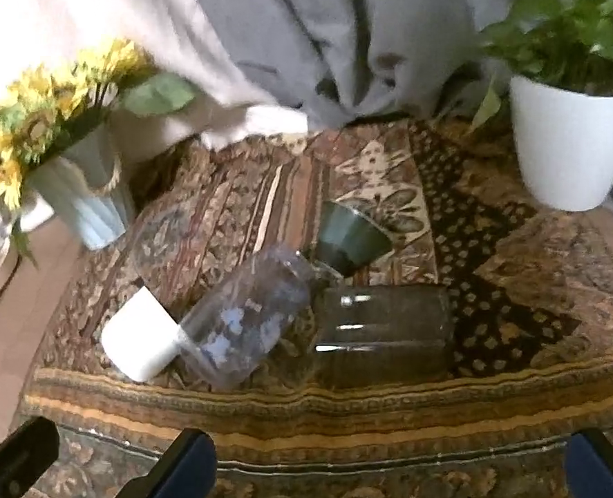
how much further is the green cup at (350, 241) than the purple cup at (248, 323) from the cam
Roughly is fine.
5 centimetres.

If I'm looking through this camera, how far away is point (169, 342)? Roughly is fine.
35 centimetres.

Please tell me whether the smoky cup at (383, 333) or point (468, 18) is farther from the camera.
Point (468, 18).

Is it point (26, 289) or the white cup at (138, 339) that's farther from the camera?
Point (26, 289).

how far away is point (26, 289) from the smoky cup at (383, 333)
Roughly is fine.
58 centimetres.

